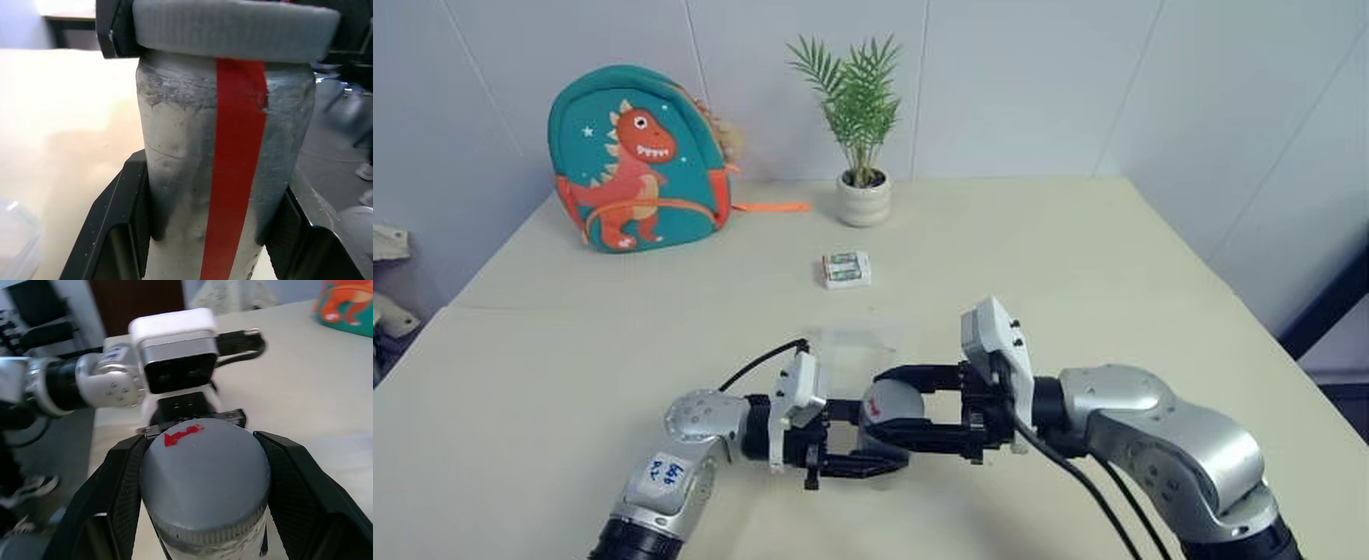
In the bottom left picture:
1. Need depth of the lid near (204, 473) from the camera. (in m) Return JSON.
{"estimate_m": 0.079}
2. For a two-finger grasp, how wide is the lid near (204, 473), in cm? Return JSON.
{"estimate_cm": 4.6}
